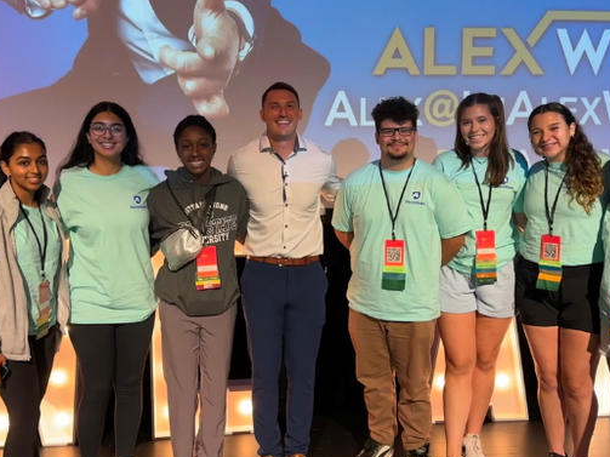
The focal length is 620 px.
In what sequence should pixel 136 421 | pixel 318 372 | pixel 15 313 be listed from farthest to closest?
pixel 318 372 > pixel 136 421 > pixel 15 313

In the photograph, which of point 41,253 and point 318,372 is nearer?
point 41,253

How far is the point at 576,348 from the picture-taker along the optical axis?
97.1 inches

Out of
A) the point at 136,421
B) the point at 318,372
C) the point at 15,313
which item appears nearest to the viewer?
the point at 15,313

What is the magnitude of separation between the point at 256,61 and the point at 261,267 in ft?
6.58

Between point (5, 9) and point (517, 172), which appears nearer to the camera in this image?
point (517, 172)

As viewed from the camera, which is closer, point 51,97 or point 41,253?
point 41,253

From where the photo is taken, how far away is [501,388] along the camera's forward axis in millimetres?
3467

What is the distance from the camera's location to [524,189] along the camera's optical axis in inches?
102

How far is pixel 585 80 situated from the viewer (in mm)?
4326

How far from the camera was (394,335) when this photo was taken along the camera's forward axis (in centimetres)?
258

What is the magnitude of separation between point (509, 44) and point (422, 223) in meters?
2.33

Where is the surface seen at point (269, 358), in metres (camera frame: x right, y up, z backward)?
(-0.15, -0.54, -2.59)

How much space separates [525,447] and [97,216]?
237 centimetres

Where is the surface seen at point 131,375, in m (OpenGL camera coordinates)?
(-0.67, -0.56, -2.39)

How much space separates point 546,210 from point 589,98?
230 cm

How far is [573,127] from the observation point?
8.11 feet

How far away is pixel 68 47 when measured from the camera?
397 centimetres

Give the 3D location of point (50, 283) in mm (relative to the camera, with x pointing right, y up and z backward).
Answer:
(-908, -194, -2203)

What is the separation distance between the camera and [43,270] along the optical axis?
2173 millimetres

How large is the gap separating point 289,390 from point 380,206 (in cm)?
89

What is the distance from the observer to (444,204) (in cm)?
246

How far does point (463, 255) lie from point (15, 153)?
1.76 m
